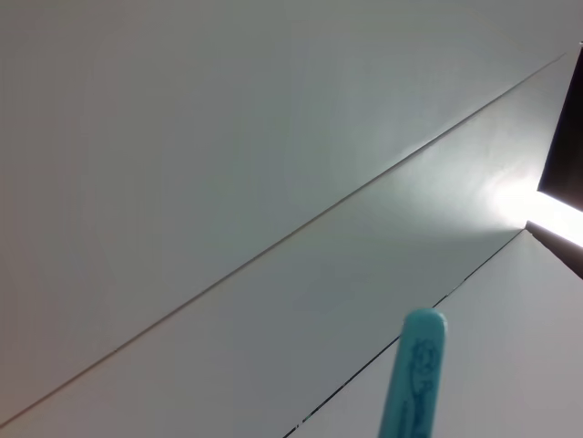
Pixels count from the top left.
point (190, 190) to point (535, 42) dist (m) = 0.525
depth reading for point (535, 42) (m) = 0.730
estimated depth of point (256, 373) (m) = 0.699
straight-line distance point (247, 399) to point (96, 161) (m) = 0.431
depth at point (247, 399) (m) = 0.717
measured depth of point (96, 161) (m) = 0.393
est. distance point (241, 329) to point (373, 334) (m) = 0.324
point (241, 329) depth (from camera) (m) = 0.627
